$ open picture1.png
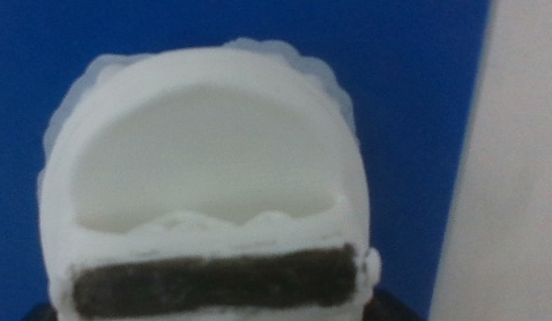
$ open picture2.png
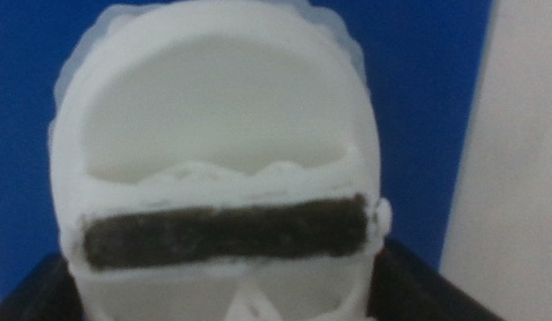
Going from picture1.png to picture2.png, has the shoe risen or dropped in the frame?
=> risen
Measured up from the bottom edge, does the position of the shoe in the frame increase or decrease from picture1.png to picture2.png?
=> increase
